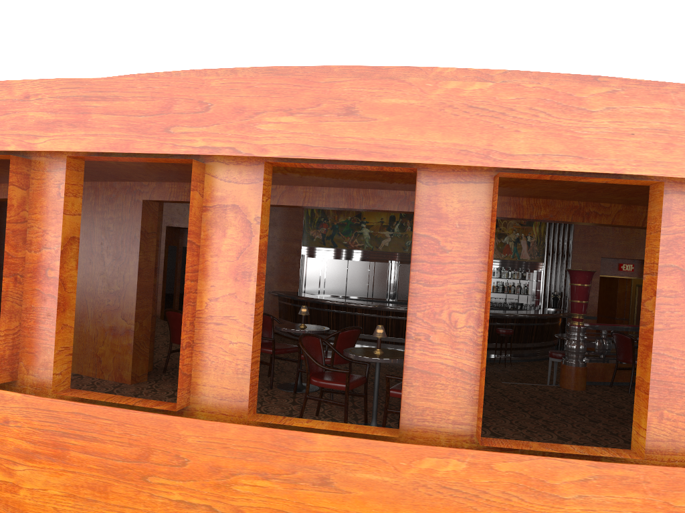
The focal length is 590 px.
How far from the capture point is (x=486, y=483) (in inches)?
120

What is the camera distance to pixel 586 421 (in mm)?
6282

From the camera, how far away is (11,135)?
3623mm

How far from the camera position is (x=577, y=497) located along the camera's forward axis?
302cm

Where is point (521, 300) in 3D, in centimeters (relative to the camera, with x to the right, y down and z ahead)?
(469, 93, 1556)

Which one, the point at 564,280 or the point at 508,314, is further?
the point at 564,280

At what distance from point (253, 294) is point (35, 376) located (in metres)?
1.60

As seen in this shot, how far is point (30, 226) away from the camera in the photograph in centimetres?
384

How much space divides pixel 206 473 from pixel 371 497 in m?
0.92

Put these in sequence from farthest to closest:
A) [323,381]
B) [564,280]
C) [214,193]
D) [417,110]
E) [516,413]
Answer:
[564,280] → [516,413] → [323,381] → [214,193] → [417,110]

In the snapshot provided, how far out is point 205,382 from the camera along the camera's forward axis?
351cm

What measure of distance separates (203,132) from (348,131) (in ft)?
2.66

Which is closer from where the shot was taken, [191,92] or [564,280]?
[191,92]

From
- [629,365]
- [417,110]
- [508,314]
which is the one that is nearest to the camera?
[417,110]

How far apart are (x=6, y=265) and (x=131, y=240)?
115 inches

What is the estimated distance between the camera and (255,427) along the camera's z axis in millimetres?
3221

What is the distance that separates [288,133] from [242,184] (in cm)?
47

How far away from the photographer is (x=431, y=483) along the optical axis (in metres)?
3.08

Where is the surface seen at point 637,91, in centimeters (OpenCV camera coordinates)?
(149, -87, 299)

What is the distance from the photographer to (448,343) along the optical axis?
10.8 ft

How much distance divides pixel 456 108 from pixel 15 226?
9.22 ft

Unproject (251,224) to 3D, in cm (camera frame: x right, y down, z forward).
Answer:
(-53, -24, 346)

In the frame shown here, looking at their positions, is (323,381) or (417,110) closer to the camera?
(417,110)
